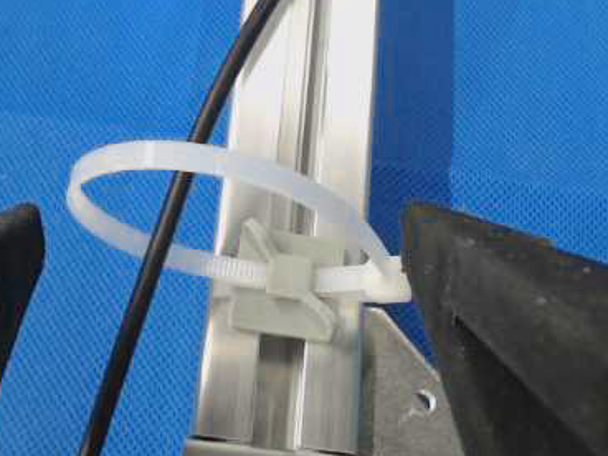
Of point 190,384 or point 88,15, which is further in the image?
point 88,15

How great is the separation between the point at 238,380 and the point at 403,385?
0.031 metres

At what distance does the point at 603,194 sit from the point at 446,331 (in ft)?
0.395

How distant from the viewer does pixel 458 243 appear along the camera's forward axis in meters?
0.132

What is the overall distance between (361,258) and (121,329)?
0.175ft

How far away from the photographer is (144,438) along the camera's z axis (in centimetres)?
21.6

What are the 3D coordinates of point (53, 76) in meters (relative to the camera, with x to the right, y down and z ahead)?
(-0.059, -0.036, 0.250)

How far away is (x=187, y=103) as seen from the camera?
250 mm

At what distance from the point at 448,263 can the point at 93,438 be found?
103 millimetres

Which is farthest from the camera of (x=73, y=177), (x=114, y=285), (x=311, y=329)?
(x=114, y=285)

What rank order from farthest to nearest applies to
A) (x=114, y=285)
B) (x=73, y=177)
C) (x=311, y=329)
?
(x=114, y=285), (x=311, y=329), (x=73, y=177)

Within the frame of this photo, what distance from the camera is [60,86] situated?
0.249 meters

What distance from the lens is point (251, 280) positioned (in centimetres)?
19.6

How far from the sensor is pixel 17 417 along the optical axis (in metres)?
0.215

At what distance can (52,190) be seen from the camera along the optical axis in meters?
0.237

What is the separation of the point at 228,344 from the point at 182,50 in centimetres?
8.9

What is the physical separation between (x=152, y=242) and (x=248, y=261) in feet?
0.060

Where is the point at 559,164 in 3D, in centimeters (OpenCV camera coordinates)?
(5.9, -1.5, 25.3)

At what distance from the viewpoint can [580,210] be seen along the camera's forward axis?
0.813 feet

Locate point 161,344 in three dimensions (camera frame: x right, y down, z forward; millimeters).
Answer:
(-30, 24, 224)

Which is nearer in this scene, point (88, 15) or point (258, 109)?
point (258, 109)

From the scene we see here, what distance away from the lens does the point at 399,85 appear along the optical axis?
25.8 cm
